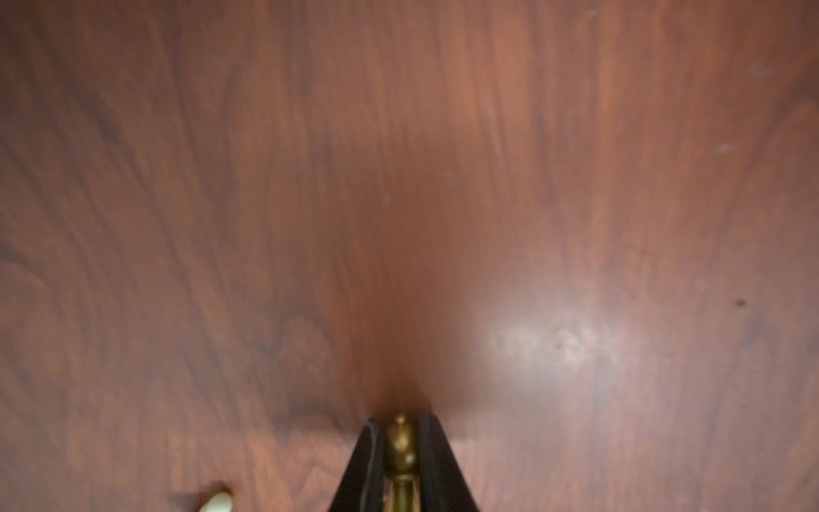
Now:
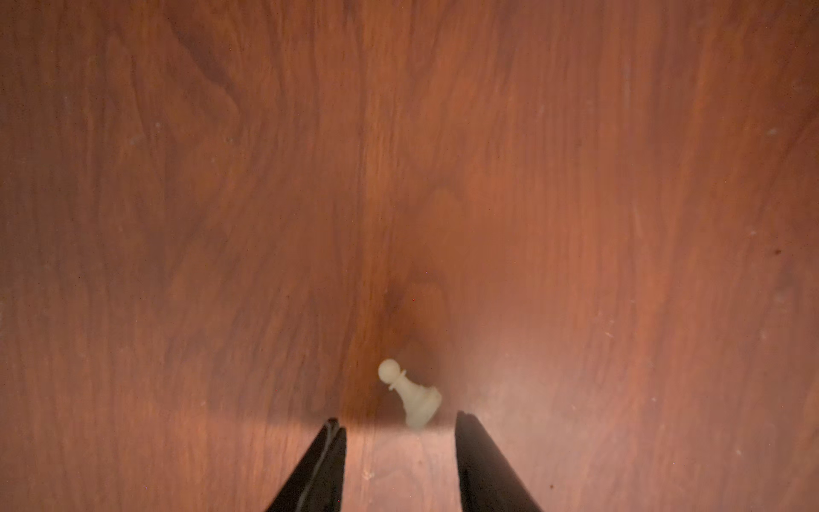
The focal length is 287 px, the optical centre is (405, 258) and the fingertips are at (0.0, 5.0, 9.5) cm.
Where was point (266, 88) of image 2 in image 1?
[63, 253]
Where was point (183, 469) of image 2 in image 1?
out of view
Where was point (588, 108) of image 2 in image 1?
[448, 182]
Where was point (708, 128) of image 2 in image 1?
[624, 166]
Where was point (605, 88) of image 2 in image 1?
[466, 150]
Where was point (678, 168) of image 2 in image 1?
[589, 229]
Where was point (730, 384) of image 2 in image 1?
[688, 451]
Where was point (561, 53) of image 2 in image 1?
[393, 116]
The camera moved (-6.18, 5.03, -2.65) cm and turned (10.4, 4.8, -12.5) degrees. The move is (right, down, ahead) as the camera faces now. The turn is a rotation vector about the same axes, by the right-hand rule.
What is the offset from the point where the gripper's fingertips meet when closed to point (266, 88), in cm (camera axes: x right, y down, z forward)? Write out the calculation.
Same point in image 1: (63, 253)
Lens distortion: small
With the camera's turn undone = (63, 253) rotated by (-10.4, -4.8, 12.5) degrees = (8, 223)
Shift in x = 8 - 266 = -258 px
Pixels from centre = 8 - 405 = -397 px
Depth = (focal length · move right - pixels from centre · move ahead) / shift = (287 · (-6.18) - (-397) · (-2.65)) / (-258) = (-1773.66 - 1052.05) / (-258) = -2825.71 / (-258) = 11.0 cm
Right of the camera ≈ -5.3 cm
Down from the camera ≈ -6.2 cm
Offset = (right, down, depth) - fingertips = (-5.3, -6.2, 11.0) - (0.0, 5.0, 9.5) = (-5.3, -11.2, 1.5) cm
Would the fingertips close on that exact spot? no
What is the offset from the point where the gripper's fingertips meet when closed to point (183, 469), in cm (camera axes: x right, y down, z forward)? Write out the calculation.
Same point in image 1: out of view, so can't triangulate
Estimated depth ≈ 12.1 cm
Right of the camera ≈ -9.4 cm
Down from the camera ≈ 8.4 cm
Offset = (right, down, depth) - fingertips = (-9.4, 8.4, 12.1) - (0.0, 5.0, 9.5) = (-9.4, 3.4, 2.6) cm
Would the fingertips close on that exact spot? no
